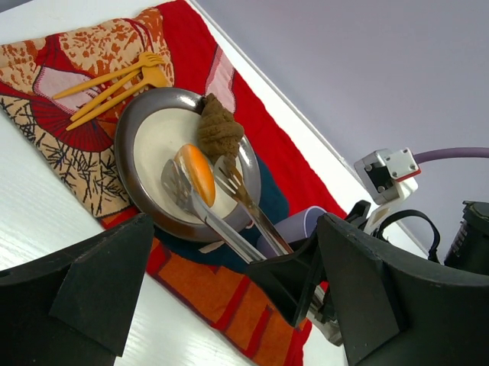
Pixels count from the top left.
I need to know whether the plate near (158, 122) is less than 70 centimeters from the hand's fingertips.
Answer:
yes
